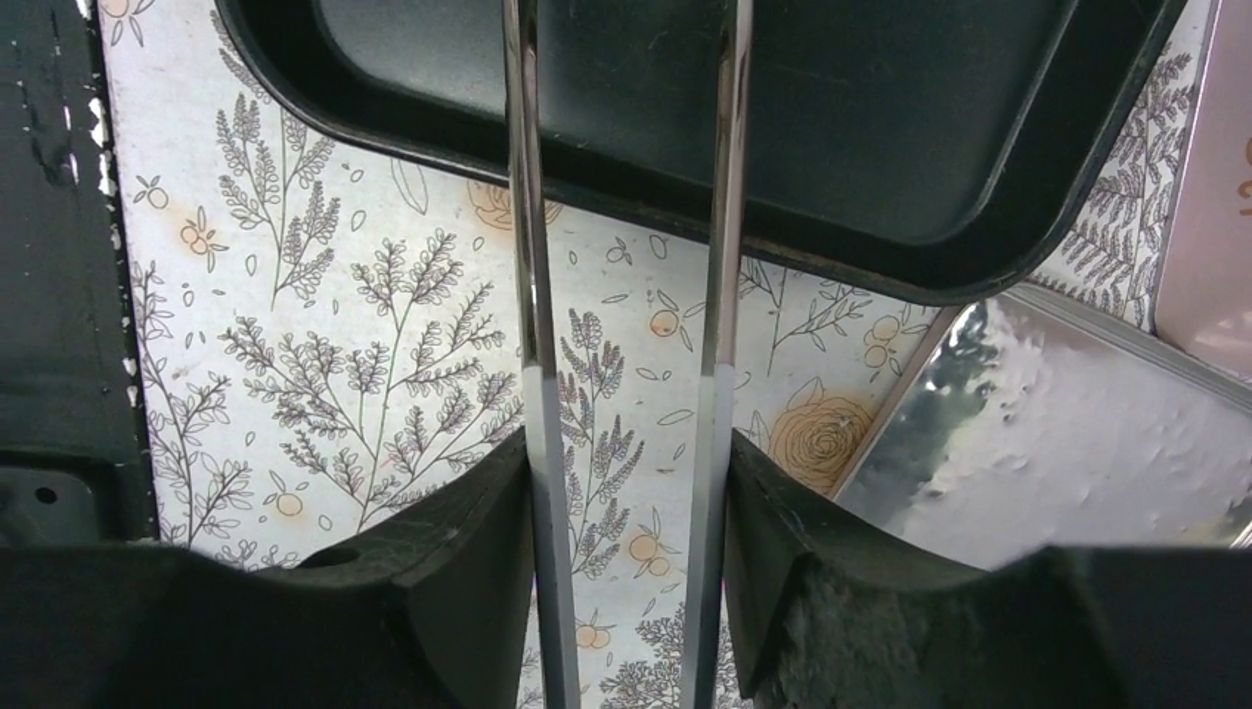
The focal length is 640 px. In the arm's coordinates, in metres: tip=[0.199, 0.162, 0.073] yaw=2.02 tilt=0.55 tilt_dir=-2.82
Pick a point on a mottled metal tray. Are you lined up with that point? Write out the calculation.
Mottled metal tray: at (1062, 435)
Going straight down, the gripper lands at: (614, 348)
Offset right in the picture ≈ 0.168 m
Offset up in the picture ≈ -0.039 m
Picture right, in the arm's axes = (cos(yaw), sin(yaw)) = (cos(2.02), sin(2.02)) = (-0.434, 0.901)
Picture up, in the arm's axes = (-sin(yaw), cos(yaw)) = (-0.901, -0.434)
Move = offset right × picture right + offset up × picture up = 0.168 × (-0.434, 0.901) + (-0.039) × (-0.901, -0.434) = (-0.038, 0.168) m
Goal = tip + move = (0.199, 0.162) + (-0.038, 0.168) = (0.161, 0.330) m
Distance to move = √((-0.038)² + 0.168²) = 0.172 m
Lined up (within 0.02 m)? 0.172 ≥ 0.02, so no
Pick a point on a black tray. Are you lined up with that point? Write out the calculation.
Black tray: at (941, 110)
Going straight down, the gripper lands at: (614, 348)
Offset right in the picture ≈ 0.102 m
Offset up in the picture ≈ 0.075 m
Picture right, in the arm's axes = (cos(yaw), sin(yaw)) = (cos(2.02), sin(2.02)) = (-0.434, 0.901)
Picture up, in the arm's axes = (-sin(yaw), cos(yaw)) = (-0.901, -0.434)
Move = offset right × picture right + offset up × picture up = 0.102 × (-0.434, 0.901) + 0.075 × (-0.901, -0.434) = (-0.112, 0.059) m
Goal = tip + move = (0.199, 0.162) + (-0.112, 0.059) = (0.087, 0.221) m
Distance to move = √((-0.112)² + 0.059²) = 0.127 m
Lined up (within 0.02 m)? 0.127 ≥ 0.02, so no
